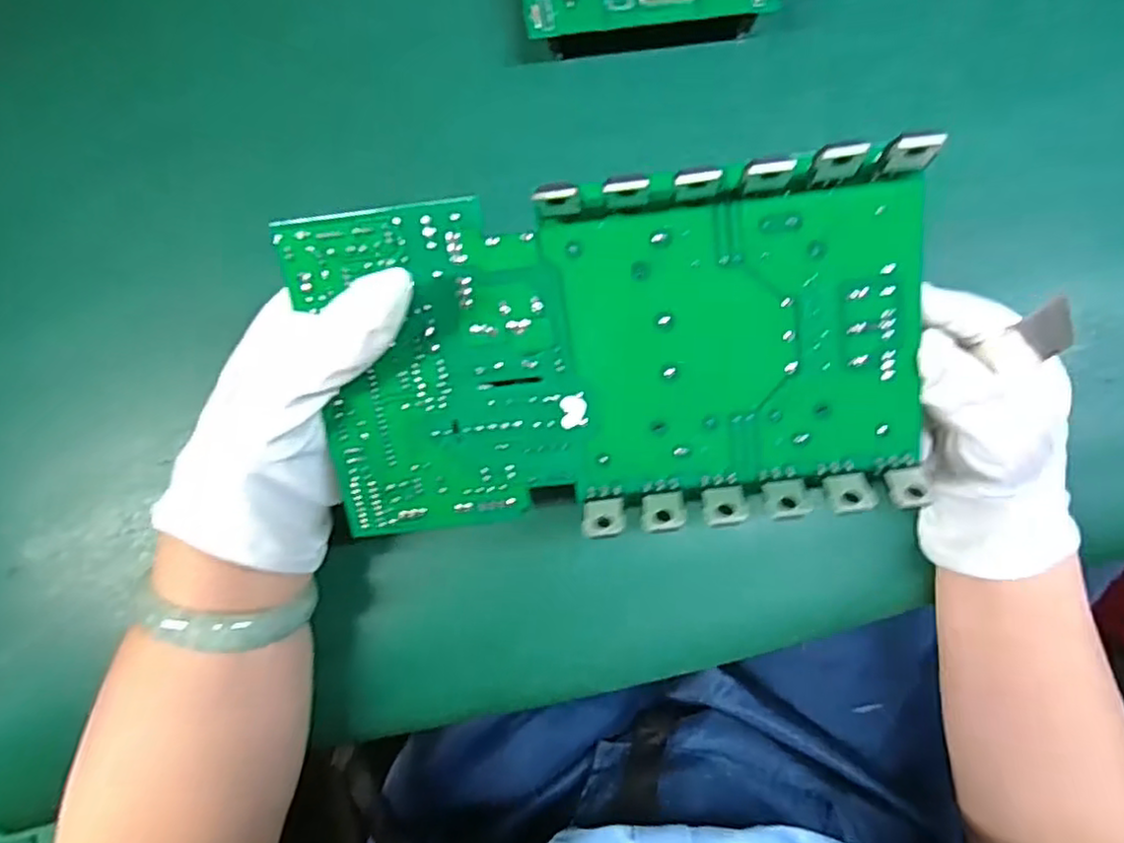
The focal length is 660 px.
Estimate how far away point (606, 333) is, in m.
0.228
